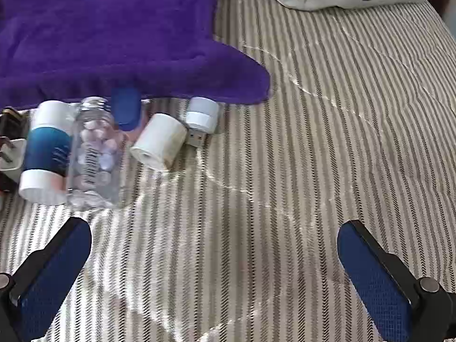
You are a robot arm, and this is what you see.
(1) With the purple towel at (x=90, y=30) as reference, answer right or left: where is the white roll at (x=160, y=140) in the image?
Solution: right
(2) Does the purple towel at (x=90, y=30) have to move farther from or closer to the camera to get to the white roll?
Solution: closer
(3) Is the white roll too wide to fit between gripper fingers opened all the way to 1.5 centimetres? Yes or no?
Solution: yes
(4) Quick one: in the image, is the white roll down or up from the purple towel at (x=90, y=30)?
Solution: down
